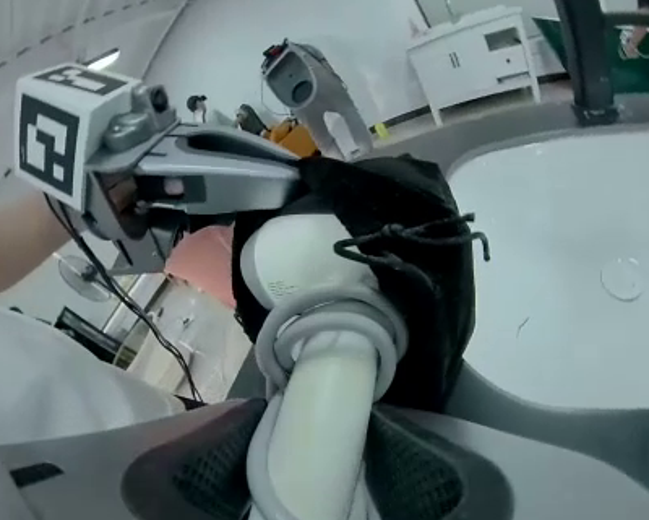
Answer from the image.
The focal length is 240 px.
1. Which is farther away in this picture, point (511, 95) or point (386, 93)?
In this photo, of point (511, 95) and point (386, 93), the more distant one is point (386, 93).
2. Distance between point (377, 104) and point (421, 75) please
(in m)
The distance from point (377, 104) to point (421, 75) is 0.81 metres.
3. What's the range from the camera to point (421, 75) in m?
Point (421, 75) appears at a camera distance of 1.82 metres.
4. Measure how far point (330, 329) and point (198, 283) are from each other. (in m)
The segment joining point (330, 329) and point (198, 283) has a length of 1.24 metres.
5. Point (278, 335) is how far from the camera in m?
Point (278, 335) appears at a camera distance of 0.10 metres.
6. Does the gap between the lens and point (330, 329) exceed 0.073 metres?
yes
